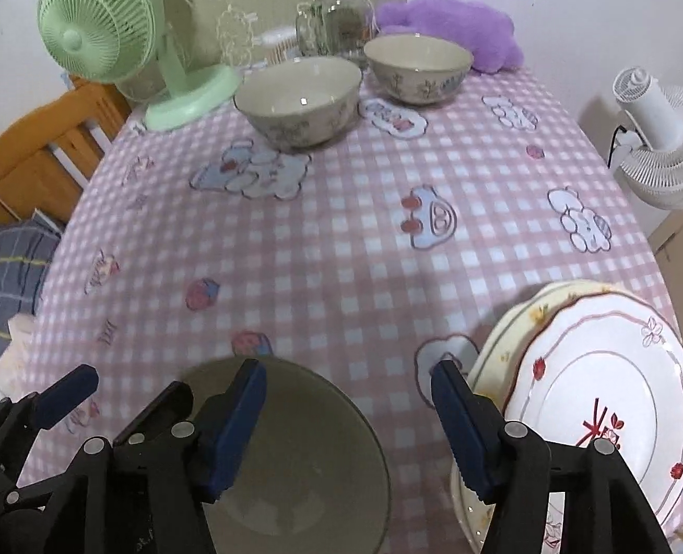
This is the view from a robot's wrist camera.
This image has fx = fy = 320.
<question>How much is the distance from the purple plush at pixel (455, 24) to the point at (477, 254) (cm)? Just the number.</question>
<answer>35.5</answer>
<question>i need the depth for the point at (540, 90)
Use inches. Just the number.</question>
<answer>14.0</answer>
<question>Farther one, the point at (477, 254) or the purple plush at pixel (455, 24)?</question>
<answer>purple plush at pixel (455, 24)</answer>
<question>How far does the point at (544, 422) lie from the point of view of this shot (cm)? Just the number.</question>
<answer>14.7</answer>
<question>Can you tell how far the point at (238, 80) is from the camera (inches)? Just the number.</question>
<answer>16.3</answer>
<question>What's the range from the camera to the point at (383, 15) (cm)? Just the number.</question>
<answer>36.4</answer>
